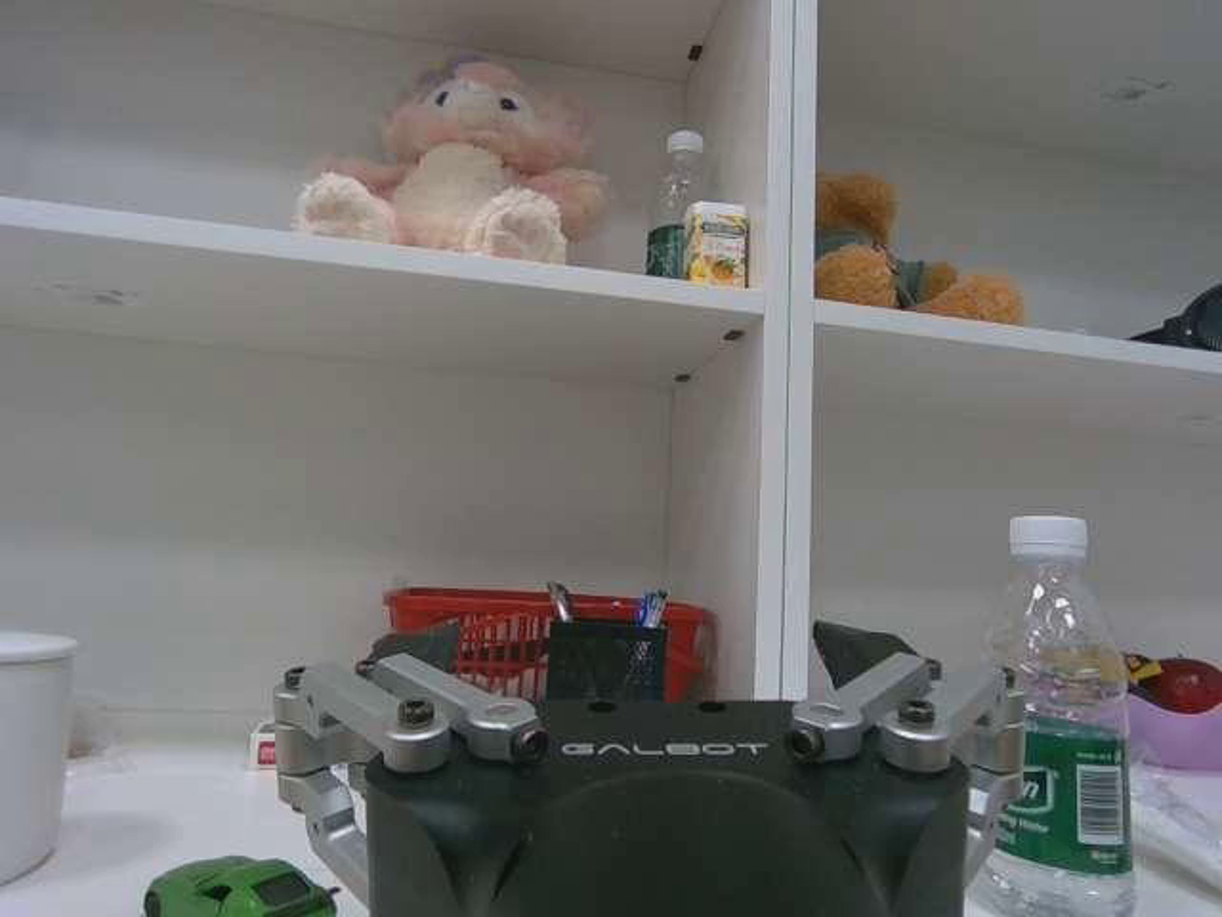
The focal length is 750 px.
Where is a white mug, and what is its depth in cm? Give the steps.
Position in the image: (35, 660)
Edge pixels: (38, 635), (38, 864)
Size in pixels = 864 − 635 = 229 px
Physical size ≈ 9.8 cm
Distance from the camera = focal length × physical size / size in pixels = 750 × 9.8 / 229 = 32.1 cm
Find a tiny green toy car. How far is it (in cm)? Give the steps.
Position in the image: (231, 887)
Edge pixels: (149, 886), (319, 886)
Size in pixels = 319 − 149 = 170 px
Physical size ≈ 6.5 cm
Distance from the camera = focal length × physical size / size in pixels = 750 × 6.5 / 170 = 28.7 cm
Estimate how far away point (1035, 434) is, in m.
0.840
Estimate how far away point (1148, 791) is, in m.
0.431
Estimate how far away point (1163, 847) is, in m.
0.387
